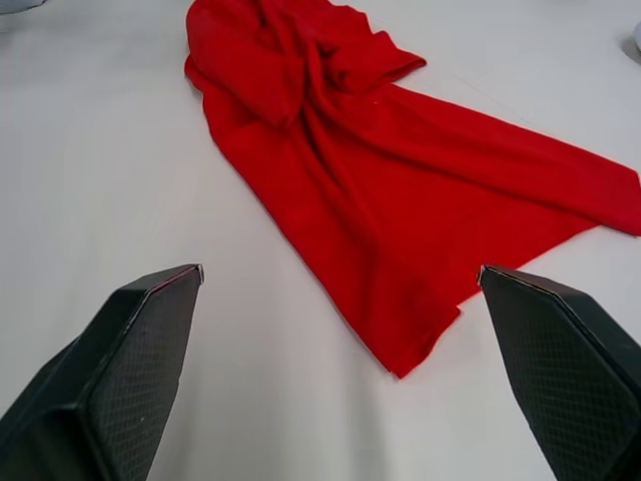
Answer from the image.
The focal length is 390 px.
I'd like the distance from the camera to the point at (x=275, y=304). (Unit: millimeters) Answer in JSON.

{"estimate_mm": 201}

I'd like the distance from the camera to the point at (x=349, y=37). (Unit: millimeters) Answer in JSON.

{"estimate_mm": 365}

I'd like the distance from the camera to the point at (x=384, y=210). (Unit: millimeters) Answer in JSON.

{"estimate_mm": 238}

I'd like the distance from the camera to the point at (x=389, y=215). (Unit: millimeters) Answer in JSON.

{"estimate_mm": 236}

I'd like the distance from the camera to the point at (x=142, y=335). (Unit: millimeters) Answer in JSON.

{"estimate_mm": 68}

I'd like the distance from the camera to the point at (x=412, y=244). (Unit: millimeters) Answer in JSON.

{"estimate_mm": 223}

